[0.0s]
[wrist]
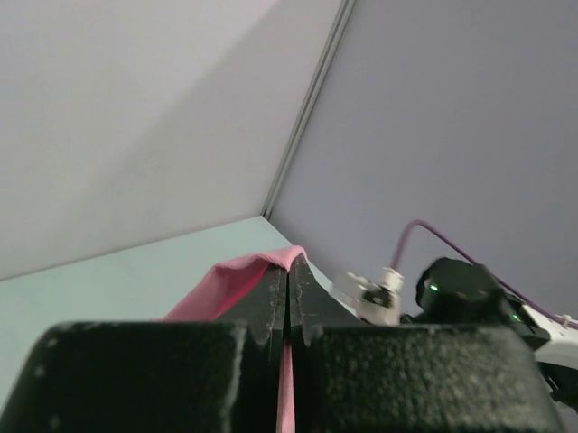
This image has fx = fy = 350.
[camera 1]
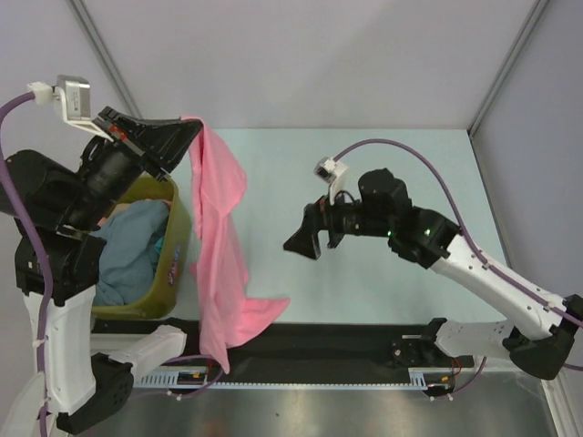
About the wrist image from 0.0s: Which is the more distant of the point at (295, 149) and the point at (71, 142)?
the point at (295, 149)
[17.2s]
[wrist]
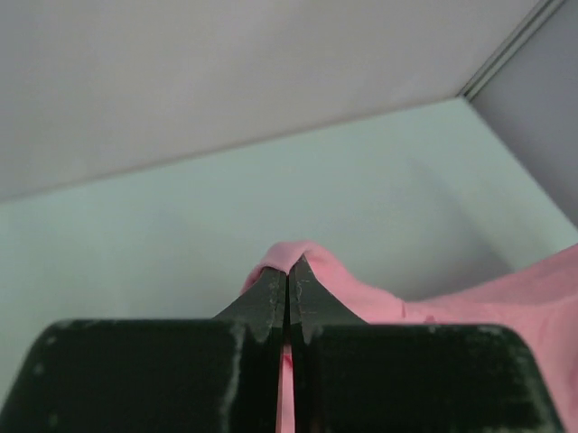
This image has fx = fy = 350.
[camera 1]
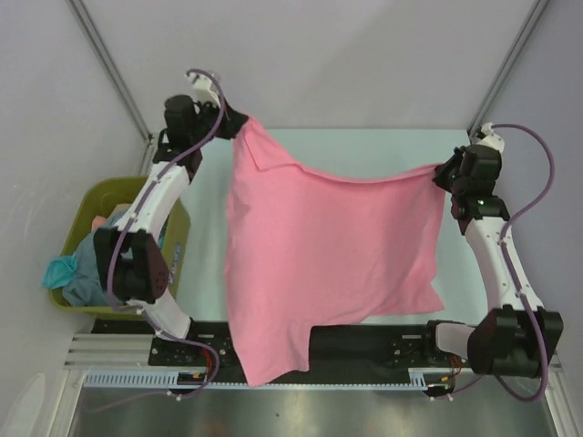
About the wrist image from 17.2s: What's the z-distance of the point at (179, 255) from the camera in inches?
around 17.5 in
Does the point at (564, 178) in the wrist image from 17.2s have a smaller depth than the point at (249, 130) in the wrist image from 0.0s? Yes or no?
yes
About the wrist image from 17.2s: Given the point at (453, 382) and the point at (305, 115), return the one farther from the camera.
the point at (305, 115)
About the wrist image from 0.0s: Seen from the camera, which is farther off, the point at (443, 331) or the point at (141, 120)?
the point at (141, 120)
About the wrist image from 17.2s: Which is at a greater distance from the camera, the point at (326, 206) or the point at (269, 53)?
the point at (326, 206)
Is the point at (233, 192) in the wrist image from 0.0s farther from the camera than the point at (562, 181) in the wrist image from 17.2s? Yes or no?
yes
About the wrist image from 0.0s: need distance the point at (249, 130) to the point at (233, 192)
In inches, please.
around 8.3 in
